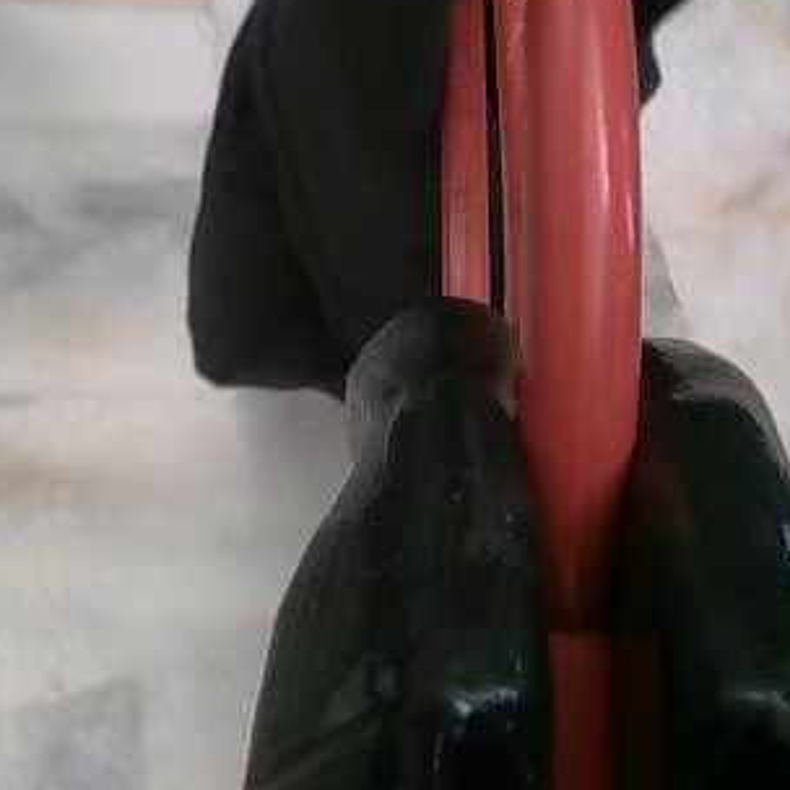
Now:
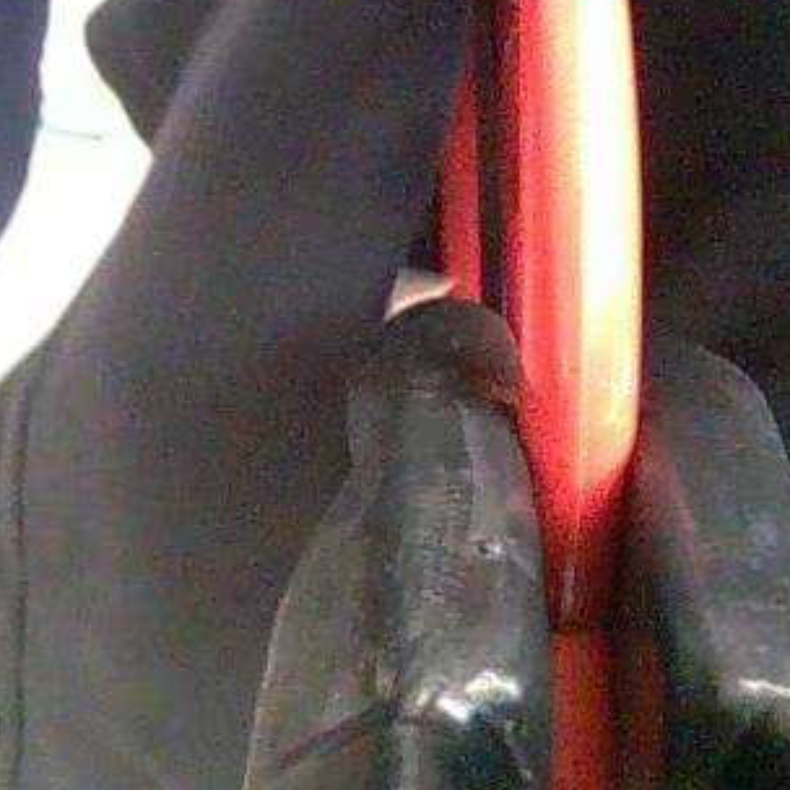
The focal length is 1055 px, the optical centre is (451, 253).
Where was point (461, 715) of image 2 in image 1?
moved
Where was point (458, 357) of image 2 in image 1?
on the gripper
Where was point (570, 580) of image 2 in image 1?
moved
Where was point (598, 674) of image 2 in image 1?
moved
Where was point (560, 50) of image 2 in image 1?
moved
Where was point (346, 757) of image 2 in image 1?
on the gripper
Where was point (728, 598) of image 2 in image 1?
on the gripper
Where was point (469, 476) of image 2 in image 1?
moved
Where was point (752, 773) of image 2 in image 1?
on the gripper
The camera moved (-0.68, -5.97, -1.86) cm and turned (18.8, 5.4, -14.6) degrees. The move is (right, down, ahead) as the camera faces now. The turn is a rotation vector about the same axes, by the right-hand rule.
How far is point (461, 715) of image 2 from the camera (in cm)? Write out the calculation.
Same point in image 1: it moved, so can't triangulate
Depth ~ 5.5 cm
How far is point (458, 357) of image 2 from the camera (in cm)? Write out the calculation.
Same point in image 1: it moves with the camera, so can't triangulate
Depth ~ 8.3 cm
